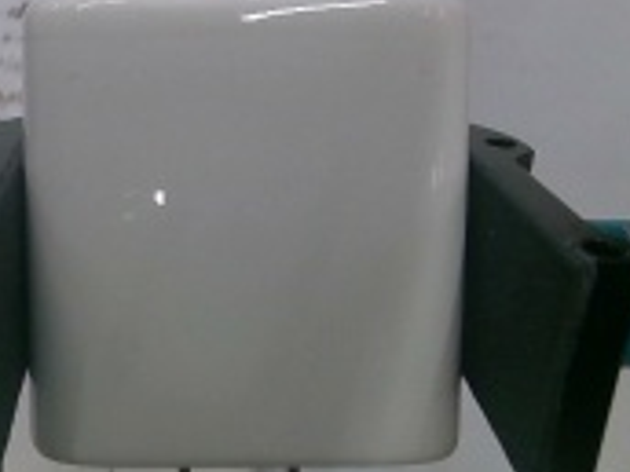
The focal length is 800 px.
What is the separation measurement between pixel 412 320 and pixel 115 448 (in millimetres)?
36

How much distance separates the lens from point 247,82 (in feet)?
0.269

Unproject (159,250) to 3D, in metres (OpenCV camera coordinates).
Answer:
(-0.017, 0.002, 0.084)

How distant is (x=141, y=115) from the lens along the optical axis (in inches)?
3.19

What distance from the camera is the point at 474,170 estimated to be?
94mm

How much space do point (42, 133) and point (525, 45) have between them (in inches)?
8.82

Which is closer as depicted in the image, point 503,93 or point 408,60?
point 408,60

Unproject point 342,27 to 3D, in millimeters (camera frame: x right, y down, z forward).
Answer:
(3, -22, 82)

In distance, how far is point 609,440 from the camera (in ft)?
0.813

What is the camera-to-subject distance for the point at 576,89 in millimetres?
273

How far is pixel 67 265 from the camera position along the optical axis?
3.33 inches

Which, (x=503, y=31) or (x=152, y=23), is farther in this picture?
(x=503, y=31)

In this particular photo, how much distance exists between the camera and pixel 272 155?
0.276 feet

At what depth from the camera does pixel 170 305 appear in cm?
8.6

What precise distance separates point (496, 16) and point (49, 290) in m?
0.228

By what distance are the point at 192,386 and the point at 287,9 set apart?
1.66 inches

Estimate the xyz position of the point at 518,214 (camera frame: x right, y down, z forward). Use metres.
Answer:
(0.020, -0.002, 0.086)

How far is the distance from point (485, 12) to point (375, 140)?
211mm

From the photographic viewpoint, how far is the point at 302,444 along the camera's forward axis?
0.092 meters

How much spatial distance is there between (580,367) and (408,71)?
0.033m

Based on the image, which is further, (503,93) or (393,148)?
(503,93)
